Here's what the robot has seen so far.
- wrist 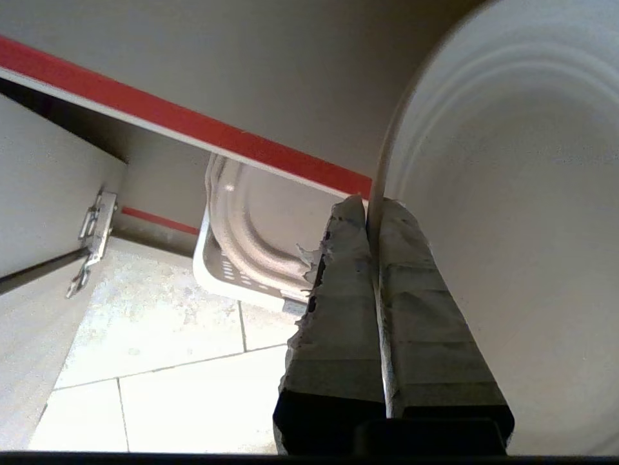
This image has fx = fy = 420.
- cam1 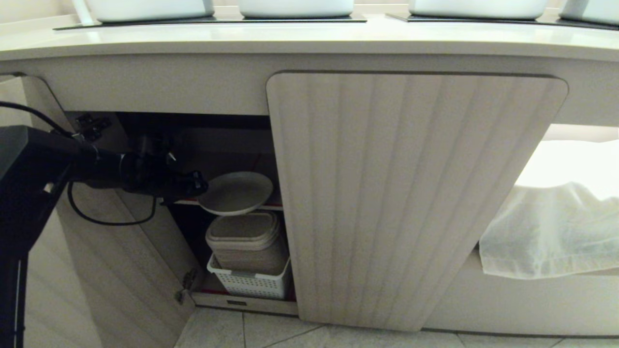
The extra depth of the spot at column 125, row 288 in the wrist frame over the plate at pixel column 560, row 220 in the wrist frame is 42.2cm.
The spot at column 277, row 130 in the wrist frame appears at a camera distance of 15.3cm.
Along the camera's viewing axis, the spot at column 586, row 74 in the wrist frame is 16.6cm out.
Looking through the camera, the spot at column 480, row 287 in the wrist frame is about 16.8cm away.
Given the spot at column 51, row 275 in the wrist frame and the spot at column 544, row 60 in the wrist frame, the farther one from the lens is the spot at column 51, row 275 in the wrist frame.
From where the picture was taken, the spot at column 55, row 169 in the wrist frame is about 28.1cm away.
